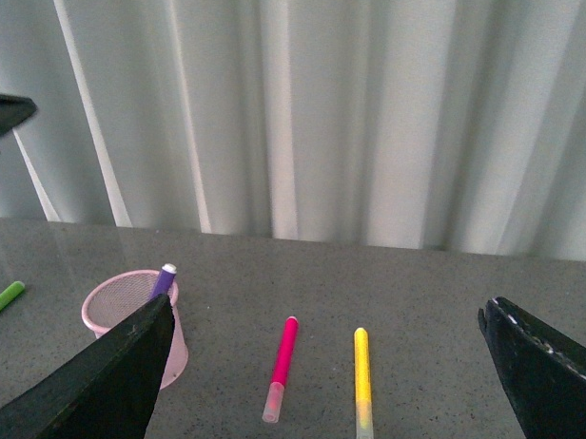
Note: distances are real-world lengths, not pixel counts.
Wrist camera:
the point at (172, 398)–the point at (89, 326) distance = 122 millimeters
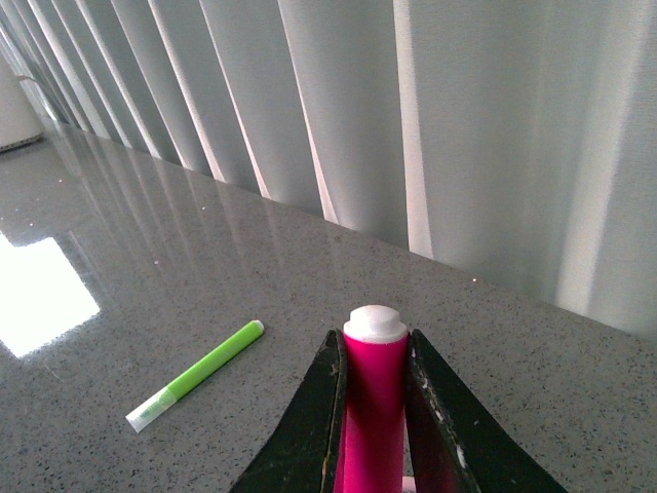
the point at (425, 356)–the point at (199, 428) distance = 287 millimeters
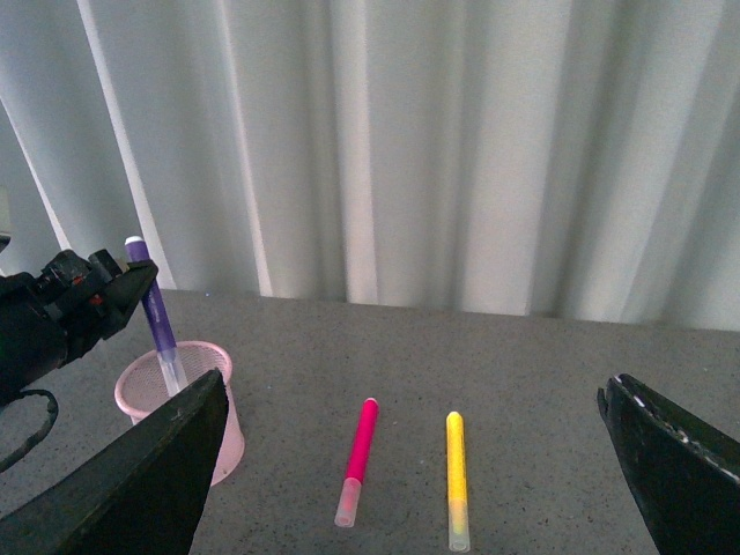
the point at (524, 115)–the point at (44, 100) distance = 590 millimeters
